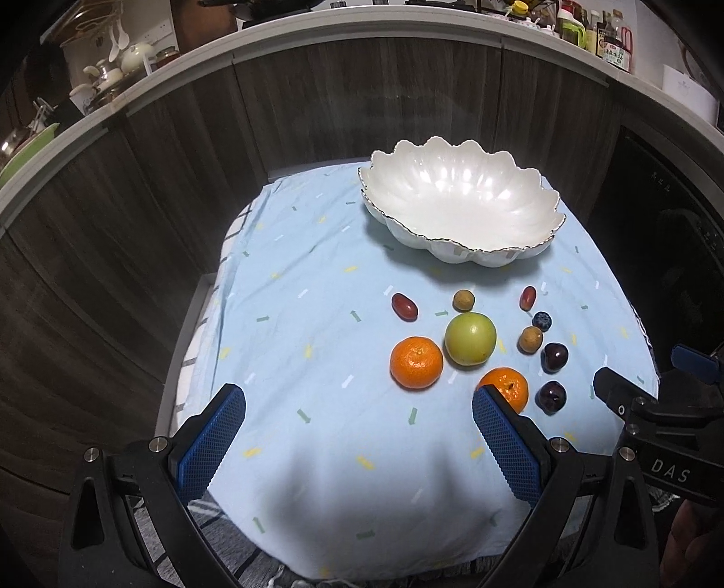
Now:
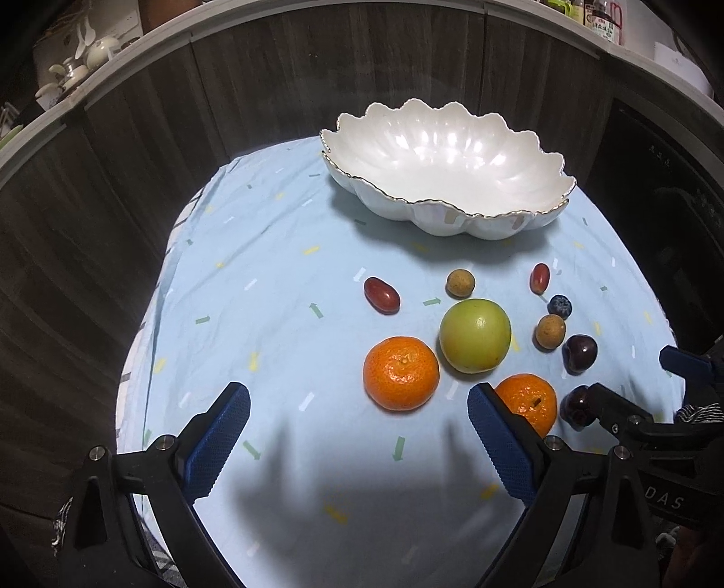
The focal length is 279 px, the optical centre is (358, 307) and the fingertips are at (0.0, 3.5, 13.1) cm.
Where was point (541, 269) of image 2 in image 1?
[529, 291]
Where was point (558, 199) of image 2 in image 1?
[547, 234]
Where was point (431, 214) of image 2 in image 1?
[443, 249]
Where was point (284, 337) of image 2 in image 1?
[331, 334]
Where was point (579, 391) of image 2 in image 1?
[549, 385]
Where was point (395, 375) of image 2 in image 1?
[412, 361]
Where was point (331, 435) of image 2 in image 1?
[364, 406]
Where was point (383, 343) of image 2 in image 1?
[405, 340]
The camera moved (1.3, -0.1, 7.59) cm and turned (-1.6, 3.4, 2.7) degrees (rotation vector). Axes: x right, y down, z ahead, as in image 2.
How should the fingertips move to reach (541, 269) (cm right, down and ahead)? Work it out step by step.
Same point in image 1: (529, 291)
Lens distortion: noticeable, but triangulation still works here
Corrected for the turn = (529, 291) rotated by (1.6, -3.4, -2.7) degrees = (506, 276)
Shift in x = 506 - 541 = -35 px
Pixels from centre = 506 - 358 = 148 px
Depth = (focal length * move right - pixels from centre * move ahead) / shift = (279 * 1.3 - 148 * 7.59) / (-35) = (362.7 - 1123.32) / (-35) = -760.62 / (-35) = 21.7 cm
Right of the camera: about 17.1 cm
Down from the camera: about -3.5 cm
Offset = (right, down, depth) - fingertips = (17.1, -3.5, 21.7) - (0.0, 3.5, 13.1) = (17.1, -7.0, 8.6) cm
Is that point where the fingertips would close? no
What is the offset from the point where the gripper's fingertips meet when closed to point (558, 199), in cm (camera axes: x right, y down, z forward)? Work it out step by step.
Same point in image 1: (547, 234)
Lens distortion: too large to triangulate
Estimated depth: about 21.0 cm
Right of the camera: about 20.0 cm
Down from the camera: about -10.8 cm
Offset = (right, down, depth) - fingertips = (20.0, -10.8, 21.0) - (0.0, 3.5, 13.1) = (20.0, -14.3, 7.9) cm
Is that point where the fingertips would close? no
